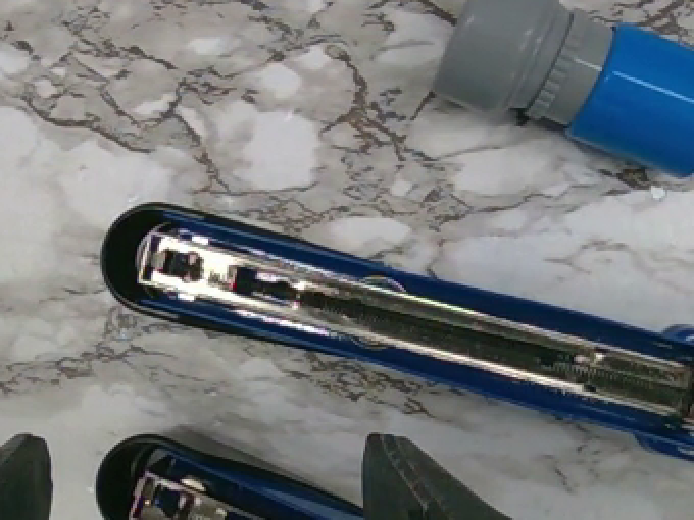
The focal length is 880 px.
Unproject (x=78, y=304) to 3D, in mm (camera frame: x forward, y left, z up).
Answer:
(237, 74, -12)

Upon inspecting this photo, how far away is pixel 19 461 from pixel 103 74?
141 mm

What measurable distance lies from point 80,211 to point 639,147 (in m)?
0.14

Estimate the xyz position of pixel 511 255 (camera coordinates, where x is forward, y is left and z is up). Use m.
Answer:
(0.233, -0.041, 0.001)

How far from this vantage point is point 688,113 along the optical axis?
20.7cm

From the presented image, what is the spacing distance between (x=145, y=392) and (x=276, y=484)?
45 mm

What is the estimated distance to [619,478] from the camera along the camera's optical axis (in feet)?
0.75

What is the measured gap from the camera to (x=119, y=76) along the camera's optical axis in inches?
9.39

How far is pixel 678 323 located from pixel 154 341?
0.444ft

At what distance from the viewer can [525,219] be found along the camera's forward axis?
233mm

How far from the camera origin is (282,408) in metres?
0.23

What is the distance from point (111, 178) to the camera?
0.24 meters

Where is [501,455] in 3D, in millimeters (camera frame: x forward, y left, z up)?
(231, -39, -51)

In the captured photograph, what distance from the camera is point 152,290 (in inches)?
8.31

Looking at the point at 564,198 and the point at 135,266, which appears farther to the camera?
the point at 564,198

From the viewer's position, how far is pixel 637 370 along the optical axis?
0.680 feet

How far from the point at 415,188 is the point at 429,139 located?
1.3 cm

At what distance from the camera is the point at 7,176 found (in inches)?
9.39

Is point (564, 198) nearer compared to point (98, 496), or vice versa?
point (98, 496)

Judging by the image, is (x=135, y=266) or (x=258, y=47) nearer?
(x=135, y=266)

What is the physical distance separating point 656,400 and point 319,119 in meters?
0.11
